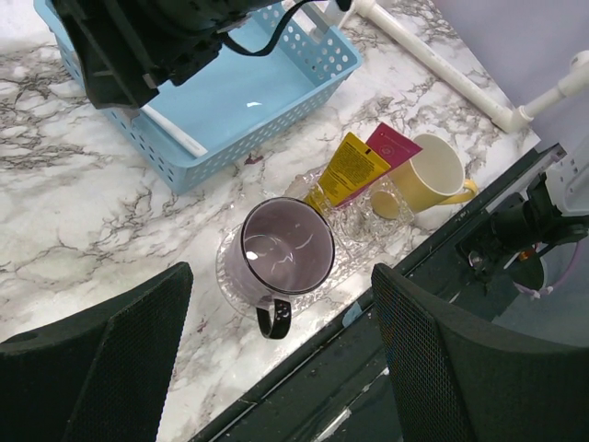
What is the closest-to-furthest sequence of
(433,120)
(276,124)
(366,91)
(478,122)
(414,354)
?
(414,354)
(276,124)
(366,91)
(433,120)
(478,122)

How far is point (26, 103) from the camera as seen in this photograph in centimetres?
36.2

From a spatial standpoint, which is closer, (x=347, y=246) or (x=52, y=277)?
(x=52, y=277)

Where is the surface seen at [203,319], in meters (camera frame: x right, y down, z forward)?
(-0.092, 0.093, 0.354)

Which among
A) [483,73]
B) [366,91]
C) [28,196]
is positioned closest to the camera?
[28,196]

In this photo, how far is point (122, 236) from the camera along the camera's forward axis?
353mm

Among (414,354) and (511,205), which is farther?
(511,205)

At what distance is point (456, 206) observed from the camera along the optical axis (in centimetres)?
55.3

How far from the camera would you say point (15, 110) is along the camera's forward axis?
356 millimetres

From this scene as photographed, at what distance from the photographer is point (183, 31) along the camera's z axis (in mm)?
207

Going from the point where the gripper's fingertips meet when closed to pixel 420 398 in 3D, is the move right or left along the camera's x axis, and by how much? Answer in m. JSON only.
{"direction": "right", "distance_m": 0.038}

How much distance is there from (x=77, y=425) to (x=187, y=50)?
21.1 cm

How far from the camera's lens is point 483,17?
2.369ft

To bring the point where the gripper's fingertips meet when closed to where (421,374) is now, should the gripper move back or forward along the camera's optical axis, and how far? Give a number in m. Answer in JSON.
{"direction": "back", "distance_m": 0.058}

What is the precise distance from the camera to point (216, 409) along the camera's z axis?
33.0cm

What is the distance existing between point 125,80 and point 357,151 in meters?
0.183

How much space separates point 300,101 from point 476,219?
348mm

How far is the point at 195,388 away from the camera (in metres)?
0.330

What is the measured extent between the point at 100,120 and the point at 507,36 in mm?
752

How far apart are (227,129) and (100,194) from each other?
0.164 meters

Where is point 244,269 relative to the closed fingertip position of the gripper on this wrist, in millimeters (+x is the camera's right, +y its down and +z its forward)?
(-38, 18, 153)

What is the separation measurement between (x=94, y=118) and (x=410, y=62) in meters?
0.528

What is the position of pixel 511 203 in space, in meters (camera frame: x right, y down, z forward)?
(0.357, -0.036, 0.597)

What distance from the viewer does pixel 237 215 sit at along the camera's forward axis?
0.408 metres

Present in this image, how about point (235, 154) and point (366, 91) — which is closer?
point (235, 154)

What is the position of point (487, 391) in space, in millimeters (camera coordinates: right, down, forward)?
(32, 28, 59)

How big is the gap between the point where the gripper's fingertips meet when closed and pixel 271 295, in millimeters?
165
